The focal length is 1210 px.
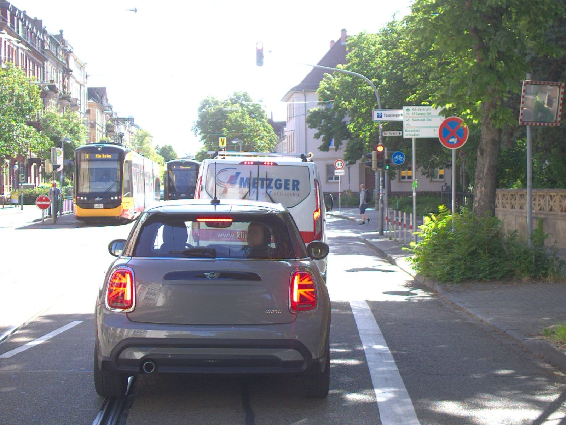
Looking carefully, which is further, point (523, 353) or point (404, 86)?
point (404, 86)

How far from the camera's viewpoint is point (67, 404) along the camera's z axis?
8587mm

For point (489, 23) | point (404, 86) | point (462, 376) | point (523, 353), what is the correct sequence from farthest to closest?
point (404, 86), point (489, 23), point (523, 353), point (462, 376)

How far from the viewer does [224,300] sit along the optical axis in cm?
838

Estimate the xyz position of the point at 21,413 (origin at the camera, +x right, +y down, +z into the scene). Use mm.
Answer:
(-1804, 1375, 8322)

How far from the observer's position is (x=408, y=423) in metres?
8.13

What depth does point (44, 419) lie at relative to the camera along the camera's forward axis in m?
8.02

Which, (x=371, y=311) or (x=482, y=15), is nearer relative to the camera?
(x=371, y=311)

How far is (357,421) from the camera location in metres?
8.20

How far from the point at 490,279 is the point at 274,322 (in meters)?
12.1

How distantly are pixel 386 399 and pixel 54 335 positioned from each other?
4634 mm

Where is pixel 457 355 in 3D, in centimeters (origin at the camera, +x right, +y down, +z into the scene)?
(170, 139, 1186)

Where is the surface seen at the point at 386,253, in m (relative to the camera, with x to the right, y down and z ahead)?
(2.68, 1.04, 31.42)

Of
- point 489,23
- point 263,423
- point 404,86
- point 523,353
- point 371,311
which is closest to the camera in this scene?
point 263,423

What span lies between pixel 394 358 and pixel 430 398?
81.5 inches

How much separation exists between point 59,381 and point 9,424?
71.4 inches

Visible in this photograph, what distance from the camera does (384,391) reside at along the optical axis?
30.7 feet

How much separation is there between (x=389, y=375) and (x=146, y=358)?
2.79 m

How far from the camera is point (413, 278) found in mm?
22995

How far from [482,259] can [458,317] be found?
4878 millimetres

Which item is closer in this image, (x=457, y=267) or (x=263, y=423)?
(x=263, y=423)

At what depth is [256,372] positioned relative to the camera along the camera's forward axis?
8267 mm

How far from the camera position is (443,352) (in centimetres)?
1212
